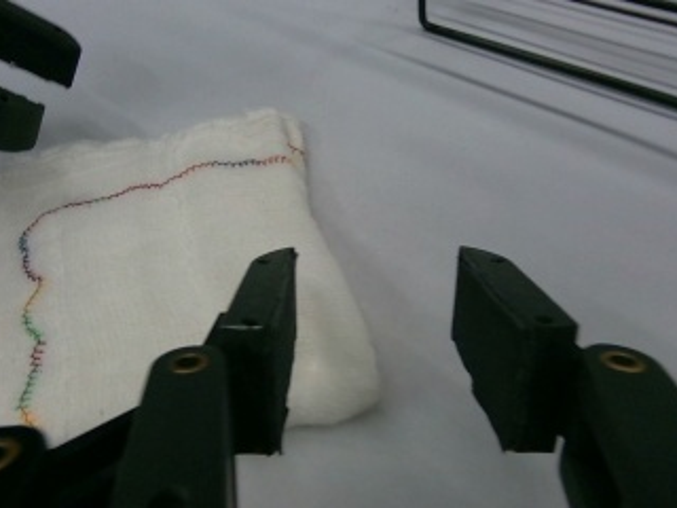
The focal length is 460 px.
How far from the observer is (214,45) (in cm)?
26.4

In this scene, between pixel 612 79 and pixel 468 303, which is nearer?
pixel 468 303

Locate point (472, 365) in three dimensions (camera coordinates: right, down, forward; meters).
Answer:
(0.026, 0.021, 0.089)

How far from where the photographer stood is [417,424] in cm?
13.5

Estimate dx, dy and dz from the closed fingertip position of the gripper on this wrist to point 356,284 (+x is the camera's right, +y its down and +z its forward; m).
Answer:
(-0.002, 0.004, 0.051)

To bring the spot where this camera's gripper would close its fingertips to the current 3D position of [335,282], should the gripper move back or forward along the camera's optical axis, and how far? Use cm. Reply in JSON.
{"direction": "forward", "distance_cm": 5.3}

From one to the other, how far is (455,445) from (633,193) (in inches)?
4.48

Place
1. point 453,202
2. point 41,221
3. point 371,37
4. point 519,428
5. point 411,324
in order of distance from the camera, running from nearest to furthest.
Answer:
point 519,428 < point 411,324 < point 453,202 < point 41,221 < point 371,37

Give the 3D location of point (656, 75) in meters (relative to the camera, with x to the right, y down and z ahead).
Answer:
(0.140, -0.078, 0.200)

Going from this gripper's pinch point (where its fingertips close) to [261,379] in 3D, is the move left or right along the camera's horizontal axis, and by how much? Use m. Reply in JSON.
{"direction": "left", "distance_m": 0.021}

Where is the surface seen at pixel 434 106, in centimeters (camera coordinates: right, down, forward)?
(4.4, -6.7, 20.9)

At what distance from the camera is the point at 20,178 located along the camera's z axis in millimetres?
222

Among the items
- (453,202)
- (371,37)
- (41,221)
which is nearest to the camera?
(453,202)

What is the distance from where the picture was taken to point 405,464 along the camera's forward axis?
12.9 cm

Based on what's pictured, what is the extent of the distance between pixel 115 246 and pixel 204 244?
3.7 centimetres

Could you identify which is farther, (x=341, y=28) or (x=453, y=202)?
(x=341, y=28)

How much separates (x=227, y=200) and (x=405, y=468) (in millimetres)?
125

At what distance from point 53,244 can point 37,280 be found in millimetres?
17

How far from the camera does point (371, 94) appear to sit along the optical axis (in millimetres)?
221

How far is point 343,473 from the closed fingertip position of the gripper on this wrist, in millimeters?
59

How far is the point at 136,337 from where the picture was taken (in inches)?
6.37

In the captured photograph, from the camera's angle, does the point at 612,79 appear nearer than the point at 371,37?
Yes

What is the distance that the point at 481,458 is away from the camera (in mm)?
127

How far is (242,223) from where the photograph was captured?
0.613 feet

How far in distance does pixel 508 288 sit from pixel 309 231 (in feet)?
0.354

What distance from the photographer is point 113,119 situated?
9.41 inches

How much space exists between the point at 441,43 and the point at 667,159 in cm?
11.9
